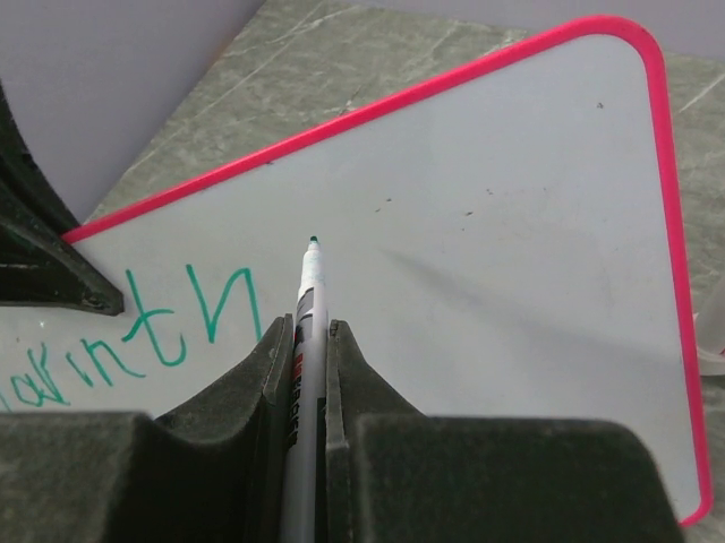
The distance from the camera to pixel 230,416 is 3.0 inches.
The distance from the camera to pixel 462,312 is 9.3 inches.
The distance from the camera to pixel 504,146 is 7.7 inches.
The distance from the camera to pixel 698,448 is 10.5 inches.
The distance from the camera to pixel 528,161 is 7.8 inches.
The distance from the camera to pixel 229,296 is 9.5 inches.
